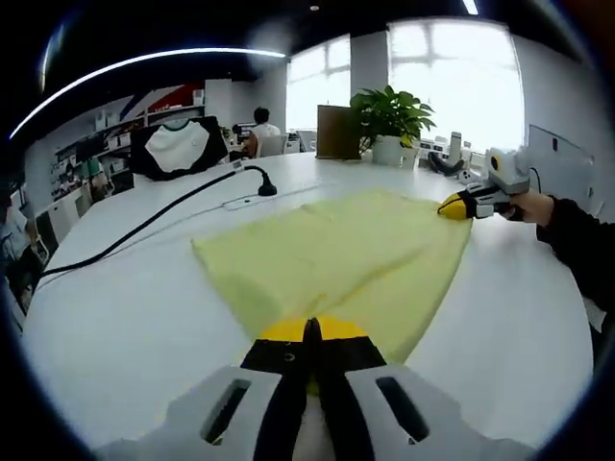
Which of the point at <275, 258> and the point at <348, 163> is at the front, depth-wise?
The point at <275, 258>

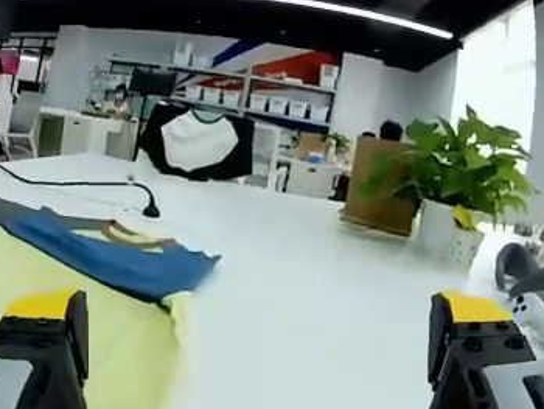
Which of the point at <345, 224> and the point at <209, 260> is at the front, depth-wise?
The point at <209, 260>

